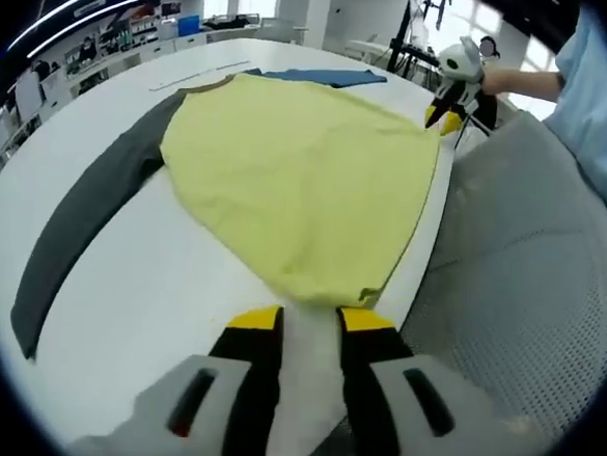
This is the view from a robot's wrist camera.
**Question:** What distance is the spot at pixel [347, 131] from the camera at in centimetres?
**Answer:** I'd say 26.5 cm.

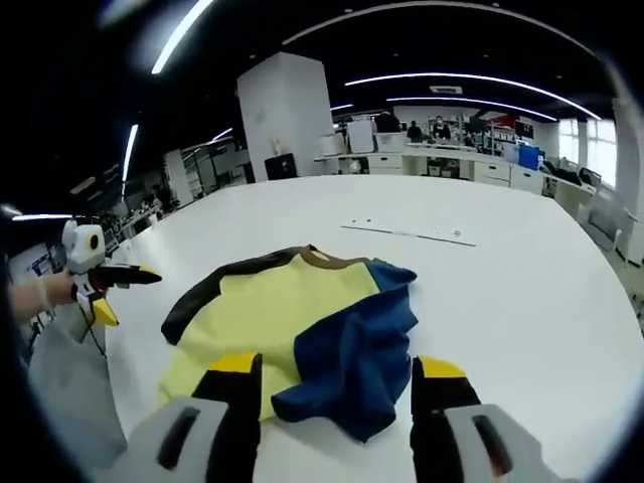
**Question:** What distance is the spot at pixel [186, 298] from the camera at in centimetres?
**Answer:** I'd say 26.9 cm.

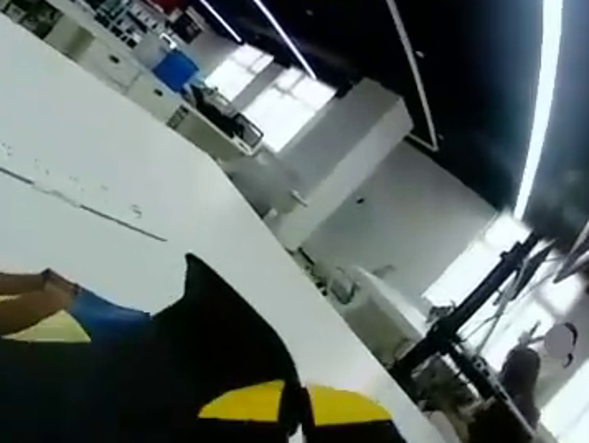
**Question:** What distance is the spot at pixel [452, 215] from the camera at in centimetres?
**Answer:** I'd say 452.9 cm.

